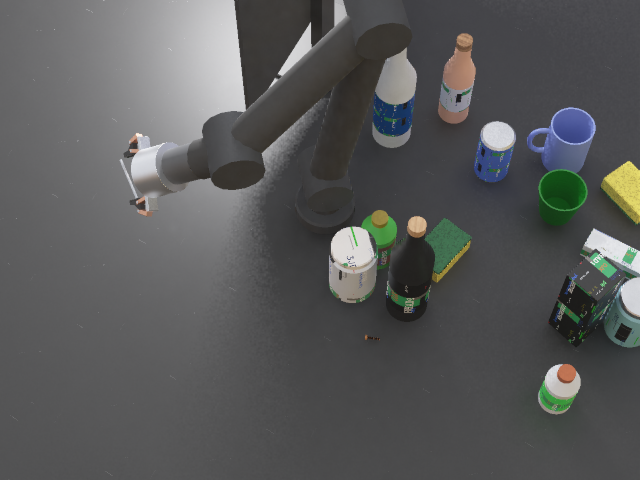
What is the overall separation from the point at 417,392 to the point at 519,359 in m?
0.195

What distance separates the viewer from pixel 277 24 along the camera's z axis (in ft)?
7.197

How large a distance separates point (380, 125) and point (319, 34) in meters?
0.240

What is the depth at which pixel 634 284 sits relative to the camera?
206.7 cm

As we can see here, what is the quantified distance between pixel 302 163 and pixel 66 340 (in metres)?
0.534

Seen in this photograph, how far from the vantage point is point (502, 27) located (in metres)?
2.491

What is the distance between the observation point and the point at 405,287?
2.054 m

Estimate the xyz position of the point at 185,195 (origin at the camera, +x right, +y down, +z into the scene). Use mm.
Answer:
(-259, -86, 2305)

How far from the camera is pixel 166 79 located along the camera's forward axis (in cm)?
243.3

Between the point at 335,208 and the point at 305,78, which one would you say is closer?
the point at 305,78

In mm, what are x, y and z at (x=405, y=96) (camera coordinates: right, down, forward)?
(158, -264, 2205)

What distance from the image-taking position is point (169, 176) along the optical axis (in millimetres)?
1966

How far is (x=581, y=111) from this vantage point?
225.6 centimetres

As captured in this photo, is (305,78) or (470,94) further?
(470,94)

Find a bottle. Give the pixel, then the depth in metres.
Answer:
(382,235), 2.134 metres

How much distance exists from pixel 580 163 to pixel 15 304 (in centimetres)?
109.6

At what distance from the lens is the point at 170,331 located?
7.126ft
